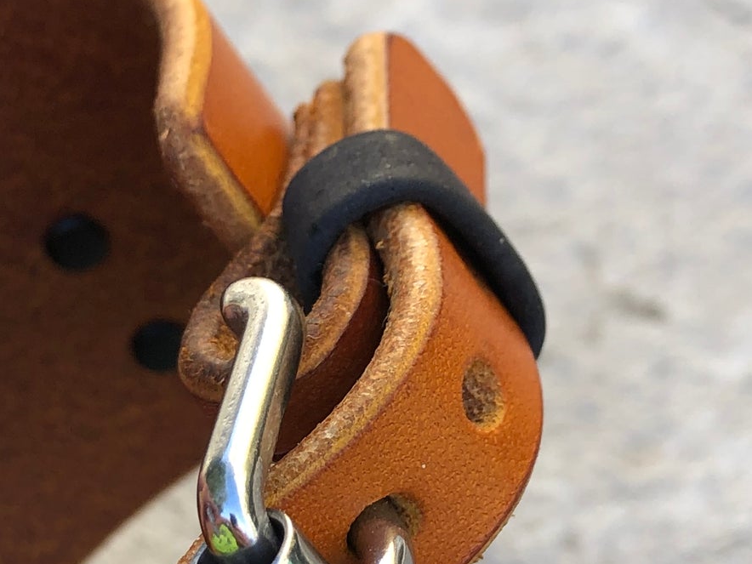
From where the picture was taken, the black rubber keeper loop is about 6.6 in away.
